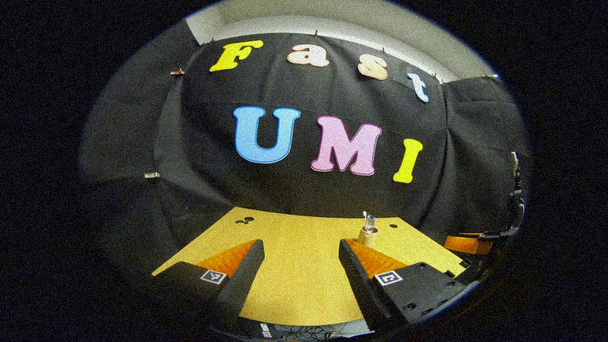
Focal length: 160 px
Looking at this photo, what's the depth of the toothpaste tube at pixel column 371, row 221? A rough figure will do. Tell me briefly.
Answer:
Roughly 53 centimetres.
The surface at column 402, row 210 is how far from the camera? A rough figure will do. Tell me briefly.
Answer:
Close to 83 centimetres.
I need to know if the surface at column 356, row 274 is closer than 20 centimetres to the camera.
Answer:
yep
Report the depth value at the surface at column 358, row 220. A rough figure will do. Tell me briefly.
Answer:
The camera is 83 centimetres from the surface at column 358, row 220.
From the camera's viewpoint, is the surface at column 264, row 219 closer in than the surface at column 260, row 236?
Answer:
nope
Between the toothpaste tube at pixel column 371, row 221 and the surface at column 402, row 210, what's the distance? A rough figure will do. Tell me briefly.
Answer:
Close to 50 centimetres.
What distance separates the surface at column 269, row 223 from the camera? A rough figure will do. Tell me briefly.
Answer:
72 centimetres or so.
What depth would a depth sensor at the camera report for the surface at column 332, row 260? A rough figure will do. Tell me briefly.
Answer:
Estimated at 47 centimetres.
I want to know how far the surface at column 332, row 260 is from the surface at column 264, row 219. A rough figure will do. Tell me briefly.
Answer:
I'd say 43 centimetres.
